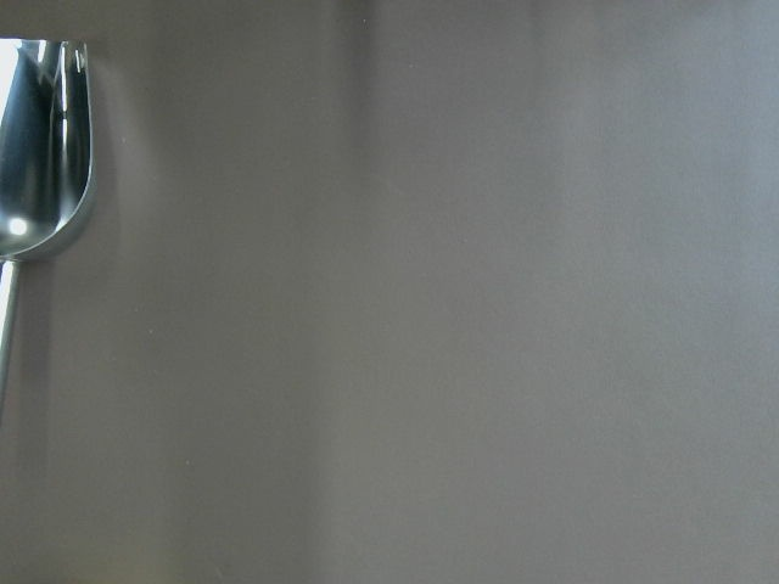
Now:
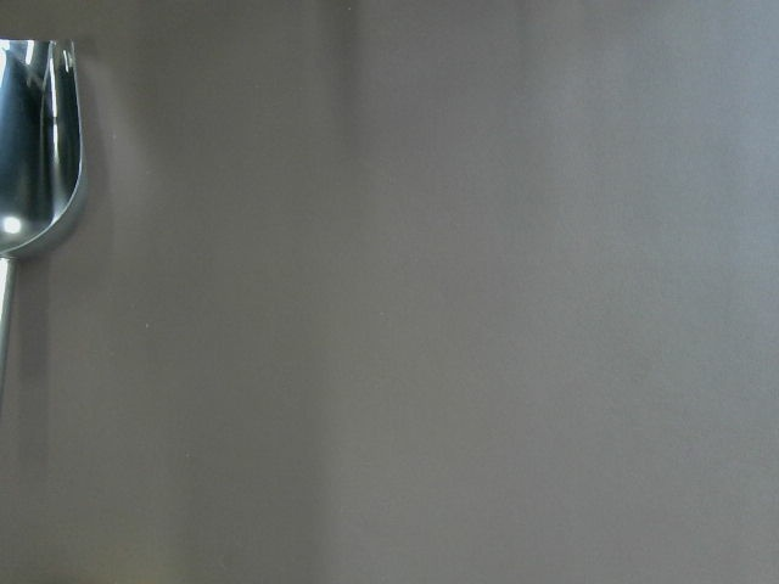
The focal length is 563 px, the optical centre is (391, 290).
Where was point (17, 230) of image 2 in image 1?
[23, 232]
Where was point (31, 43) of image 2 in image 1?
[43, 42]
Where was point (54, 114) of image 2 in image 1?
[64, 115]
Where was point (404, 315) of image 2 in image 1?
[410, 329]
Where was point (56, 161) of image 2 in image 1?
[65, 162]
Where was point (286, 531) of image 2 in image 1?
[285, 541]
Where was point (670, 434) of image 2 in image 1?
[670, 456]
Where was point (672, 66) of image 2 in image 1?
[684, 90]
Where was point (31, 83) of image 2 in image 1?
[42, 81]
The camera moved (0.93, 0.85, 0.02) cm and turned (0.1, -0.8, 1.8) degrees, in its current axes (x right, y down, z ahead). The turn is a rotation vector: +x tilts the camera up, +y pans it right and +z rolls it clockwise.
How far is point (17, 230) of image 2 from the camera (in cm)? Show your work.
Match in image 1: (23, 232)
Lens distortion: small
Without the rotation = (23, 232) rotated by (-0.1, 0.8, -1.8) degrees = (33, 245)
Shift in x = 33 − 17 = 16 px
Pixels from centre = 33 − 391 = -358 px
Depth = (focal length × move right − pixels from centre × move ahead) ÷ shift = (563 × 0.93 − (-358) × 0.02) ÷ 16 = (523.59 − (-7.16)) ÷ 16 = 530.75 ÷ 16 = 33.2 cm
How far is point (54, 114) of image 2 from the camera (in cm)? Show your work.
Match in image 1: (64, 115)
Lens distortion: small
Without the rotation = (64, 115) rotated by (-0.1, 0.8, -1.8) degrees = (69, 128)
Shift in x = 69 − 54 = 15 px
Pixels from centre = 69 − 391 = -322 px
Depth = (focal length × move right − pixels from centre × move ahead) ÷ shift = (563 × 0.93 − (-322) × 0.02) ÷ 15 = (523.59 − (-6.44)) ÷ 15 = 530.03 ÷ 15 = 35.3 cm
